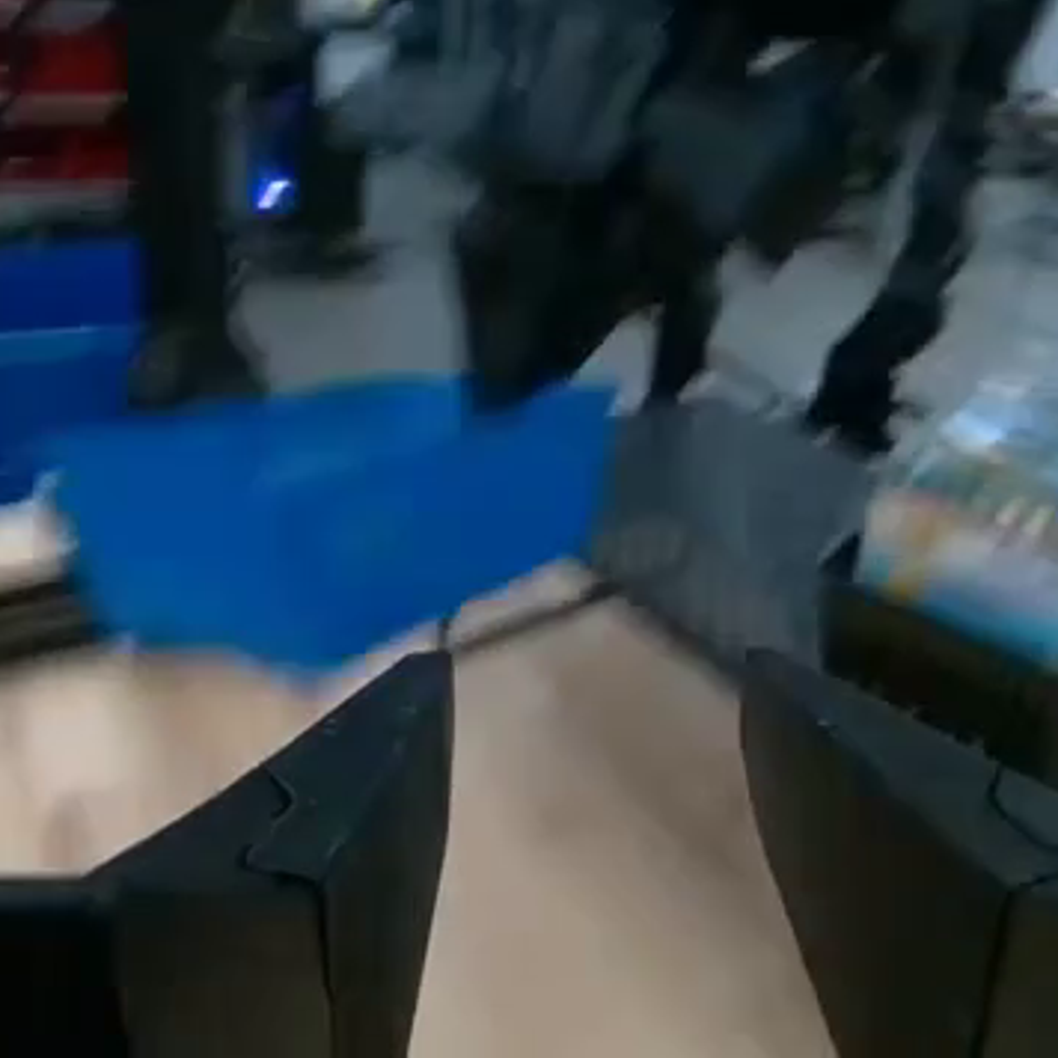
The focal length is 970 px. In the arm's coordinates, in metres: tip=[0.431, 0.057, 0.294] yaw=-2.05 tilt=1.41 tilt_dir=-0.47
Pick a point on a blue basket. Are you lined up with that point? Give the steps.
Blue basket: pixel (313, 509)
Spot straight below the gripper: below the image
Gap right in the image ≈ -0.059 m
Gap up in the image ≈ 0.109 m
Image right, in the arm's axes = (cos(yaw), sin(yaw)) = (cos(-2.05), sin(-2.05)) = (-0.461, -0.887)
Image up, in the arm's axes = (-sin(yaw), cos(yaw)) = (0.887, -0.461)
Move = gap right × image right + gap up × image up = -0.059 × (-0.461, -0.887) + 0.109 × (0.887, -0.461) = (0.124, 0.002) m
Goal = tip + move = (0.431, 0.057) + (0.124, 0.002) = (0.555, 0.059) m
Length of the move = √(0.124² + 0.002²) = 0.124 m
Lined up (within 0.02 m)? 0.124 ≥ 0.02, so no
